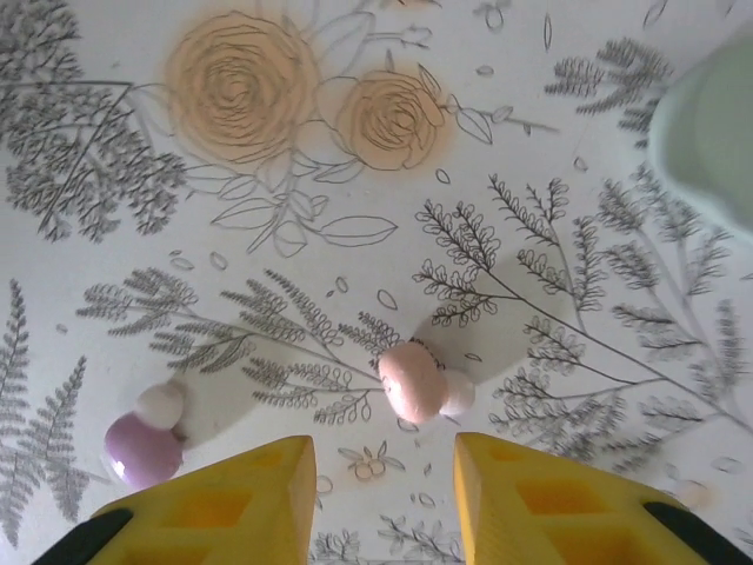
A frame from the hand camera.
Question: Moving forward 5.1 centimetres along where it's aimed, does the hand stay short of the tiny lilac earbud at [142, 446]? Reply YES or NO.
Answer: NO

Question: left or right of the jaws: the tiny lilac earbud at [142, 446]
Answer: I'd say left.

